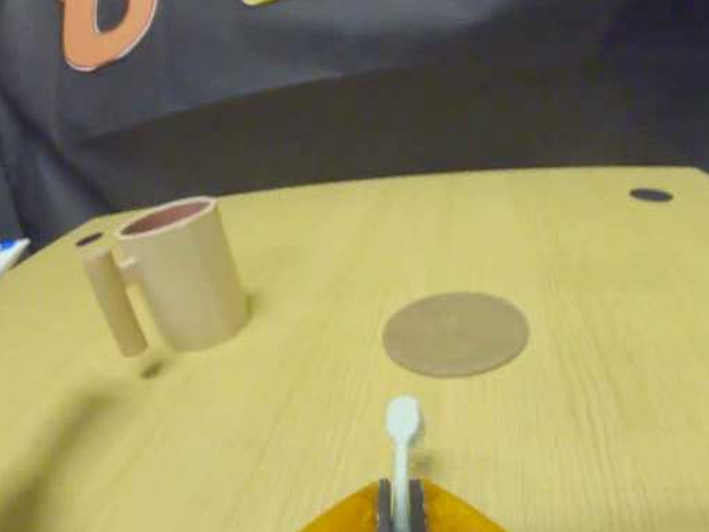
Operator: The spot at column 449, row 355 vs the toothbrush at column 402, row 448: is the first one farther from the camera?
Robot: yes
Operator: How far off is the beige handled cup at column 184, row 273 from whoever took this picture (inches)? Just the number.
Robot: 11
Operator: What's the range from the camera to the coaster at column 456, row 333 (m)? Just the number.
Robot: 0.27
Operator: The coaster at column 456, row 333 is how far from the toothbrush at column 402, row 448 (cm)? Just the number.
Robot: 13
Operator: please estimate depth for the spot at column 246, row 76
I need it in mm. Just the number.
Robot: 645
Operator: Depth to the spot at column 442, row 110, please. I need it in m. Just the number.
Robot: 0.59
